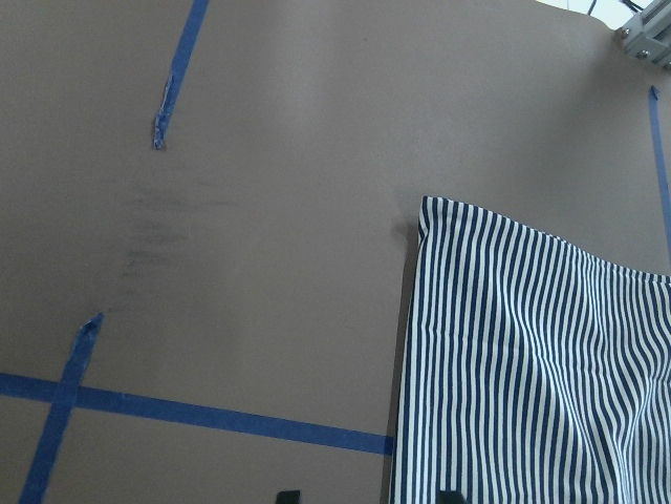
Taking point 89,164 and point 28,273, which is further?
point 89,164

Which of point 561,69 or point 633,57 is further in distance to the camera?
point 633,57

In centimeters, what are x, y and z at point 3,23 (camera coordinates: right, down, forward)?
(-20.3, -14.1, 29.5)

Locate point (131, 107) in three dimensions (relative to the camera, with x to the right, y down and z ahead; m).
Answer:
(-0.126, -0.091, 0.300)

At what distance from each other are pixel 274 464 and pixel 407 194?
190mm

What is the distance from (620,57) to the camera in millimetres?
457

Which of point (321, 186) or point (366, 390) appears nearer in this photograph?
point (366, 390)

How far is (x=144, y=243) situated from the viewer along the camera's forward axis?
275mm

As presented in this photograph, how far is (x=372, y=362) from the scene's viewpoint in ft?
0.947

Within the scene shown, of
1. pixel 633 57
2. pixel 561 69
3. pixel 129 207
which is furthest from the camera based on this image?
pixel 633 57

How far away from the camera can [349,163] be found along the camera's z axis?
0.332 meters

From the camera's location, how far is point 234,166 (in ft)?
1.006

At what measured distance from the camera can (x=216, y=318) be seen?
0.272 metres

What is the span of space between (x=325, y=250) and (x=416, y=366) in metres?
0.090

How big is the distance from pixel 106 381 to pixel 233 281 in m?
0.083

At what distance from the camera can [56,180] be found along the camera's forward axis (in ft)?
0.895

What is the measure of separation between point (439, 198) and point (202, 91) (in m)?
0.171

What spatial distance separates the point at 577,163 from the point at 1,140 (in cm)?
40.1

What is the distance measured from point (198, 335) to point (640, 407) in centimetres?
29.2

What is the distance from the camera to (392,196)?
333 millimetres

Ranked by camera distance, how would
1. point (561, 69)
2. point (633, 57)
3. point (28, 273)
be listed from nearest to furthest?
point (28, 273) → point (561, 69) → point (633, 57)

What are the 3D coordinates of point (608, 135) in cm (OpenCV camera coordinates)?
(23.2, -10.1, 41.5)

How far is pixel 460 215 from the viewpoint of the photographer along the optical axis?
327 mm
